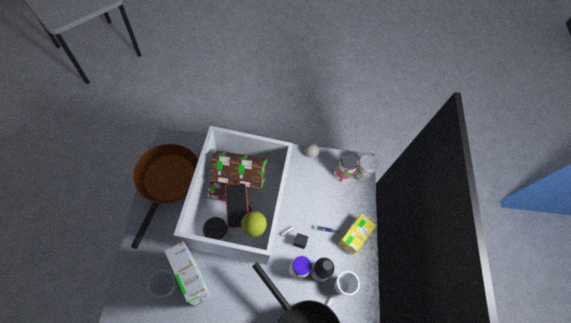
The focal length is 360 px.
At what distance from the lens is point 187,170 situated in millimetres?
1367

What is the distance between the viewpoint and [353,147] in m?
2.321

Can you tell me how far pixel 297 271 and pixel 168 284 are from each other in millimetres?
430

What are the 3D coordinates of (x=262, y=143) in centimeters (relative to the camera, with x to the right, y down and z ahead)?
(-8.3, -6.4, 129.0)

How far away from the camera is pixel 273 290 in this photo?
1095 millimetres

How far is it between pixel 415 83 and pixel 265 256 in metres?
1.988

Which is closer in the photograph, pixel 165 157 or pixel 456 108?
pixel 456 108

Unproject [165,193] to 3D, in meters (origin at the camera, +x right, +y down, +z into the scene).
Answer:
(-0.441, 0.117, 1.319)

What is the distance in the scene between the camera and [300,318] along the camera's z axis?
1182 mm

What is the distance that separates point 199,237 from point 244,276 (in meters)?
0.238

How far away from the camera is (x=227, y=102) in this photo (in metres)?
2.372

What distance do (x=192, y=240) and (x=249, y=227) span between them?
0.180m

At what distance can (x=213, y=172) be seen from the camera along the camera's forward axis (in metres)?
1.233

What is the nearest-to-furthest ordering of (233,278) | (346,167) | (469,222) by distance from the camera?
(469,222)
(233,278)
(346,167)

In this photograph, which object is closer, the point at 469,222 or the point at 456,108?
the point at 469,222

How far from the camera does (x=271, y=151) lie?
133.2 cm

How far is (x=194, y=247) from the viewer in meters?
1.208

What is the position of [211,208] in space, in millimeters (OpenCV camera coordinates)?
(-272, 171, 1314)

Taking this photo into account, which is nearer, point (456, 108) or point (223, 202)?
point (456, 108)

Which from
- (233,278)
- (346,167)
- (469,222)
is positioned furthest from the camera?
(346,167)

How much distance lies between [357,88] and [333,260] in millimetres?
1557

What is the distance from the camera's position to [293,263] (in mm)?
1168

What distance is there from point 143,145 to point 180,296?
4.110ft
